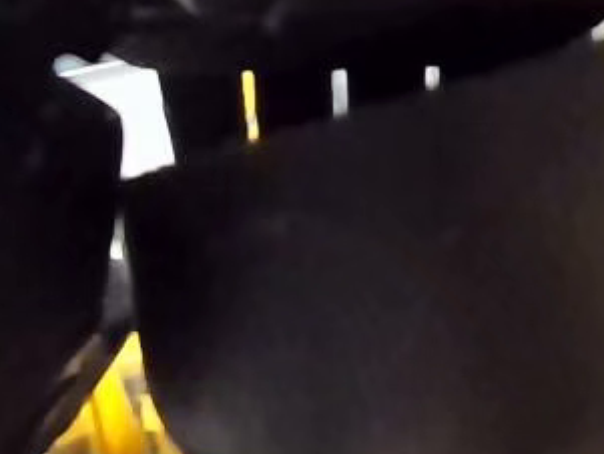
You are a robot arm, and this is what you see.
Prompt: Distance of the spot at pixel (85, 422) from the lens? A rough figure will do. Spell it out.
Response: Five inches.

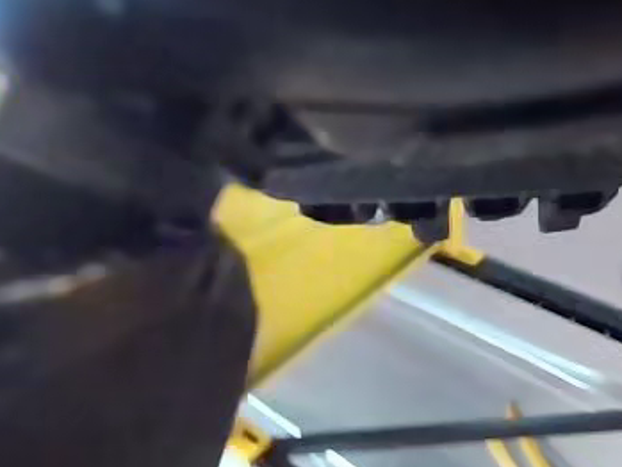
Prompt: Distance of the spot at pixel (171, 97) from the lens? A rough figure will do. Spell it out.
Response: Two inches.

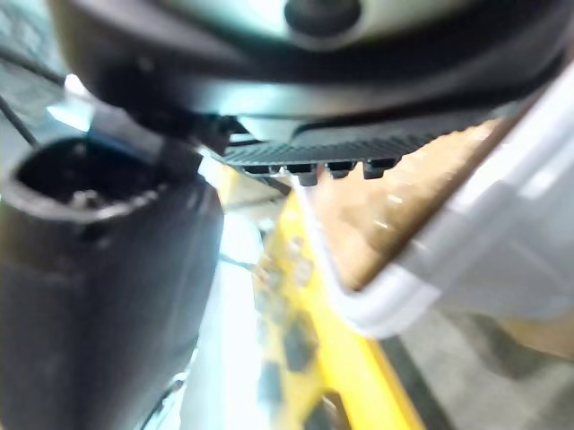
Prompt: Distance of the spot at pixel (391, 146) from the lens? A rough figure will do. Spell it out.
Response: Three inches.

